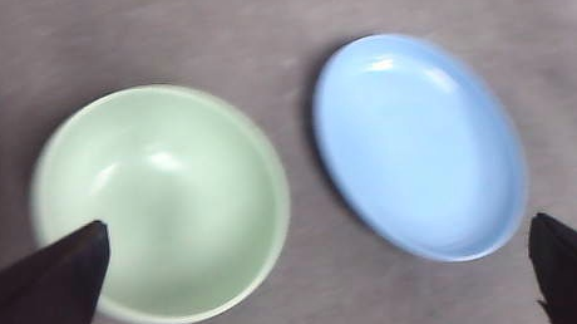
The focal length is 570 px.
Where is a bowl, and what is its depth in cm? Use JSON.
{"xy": [162, 201], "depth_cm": 36.4}
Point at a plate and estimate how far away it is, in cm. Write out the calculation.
Pixel: (419, 145)
Edge pixels: (345, 46), (493, 250)
Apparent size = √((493 − 345)² + (250 − 46)²) = 252 px
Physical size ≈ 20.0 cm
Distance from the camera = focal length × physical size / apparent size = 570 × 20.0 / 252 = 45.2 cm
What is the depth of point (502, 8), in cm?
65.4
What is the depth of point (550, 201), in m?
0.536
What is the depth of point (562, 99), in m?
0.622
